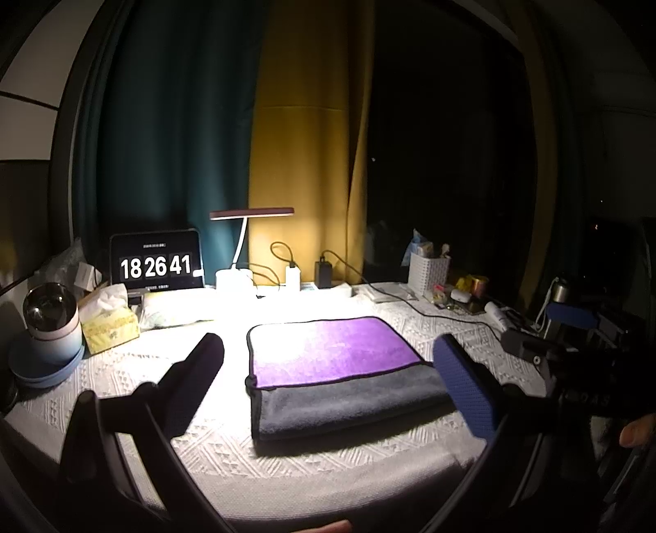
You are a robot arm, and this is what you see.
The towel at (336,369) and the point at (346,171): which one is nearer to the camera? the towel at (336,369)
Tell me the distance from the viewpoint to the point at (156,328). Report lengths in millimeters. around 421 millimeters
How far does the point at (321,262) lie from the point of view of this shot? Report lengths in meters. around 0.658 meters
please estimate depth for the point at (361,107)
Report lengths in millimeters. around 540 millimeters
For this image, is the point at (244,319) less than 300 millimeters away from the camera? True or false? false
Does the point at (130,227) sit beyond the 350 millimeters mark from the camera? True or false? true
